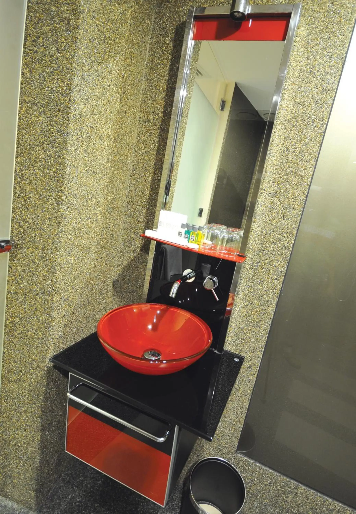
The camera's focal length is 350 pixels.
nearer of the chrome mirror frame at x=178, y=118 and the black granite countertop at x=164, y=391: black granite countertop
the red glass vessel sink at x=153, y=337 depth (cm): 146.6
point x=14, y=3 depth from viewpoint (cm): 112.0
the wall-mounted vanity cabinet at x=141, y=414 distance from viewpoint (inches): 47.2
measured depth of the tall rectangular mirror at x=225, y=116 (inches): 57.3
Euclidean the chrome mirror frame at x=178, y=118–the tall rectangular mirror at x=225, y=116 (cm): 20.0
